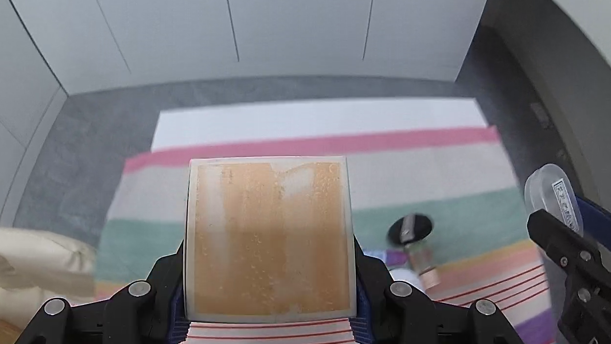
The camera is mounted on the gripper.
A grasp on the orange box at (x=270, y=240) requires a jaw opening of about 5.1cm.
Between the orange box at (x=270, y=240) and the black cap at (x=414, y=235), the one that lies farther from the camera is the black cap.
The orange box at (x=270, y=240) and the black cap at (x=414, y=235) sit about 27.2cm from each other.
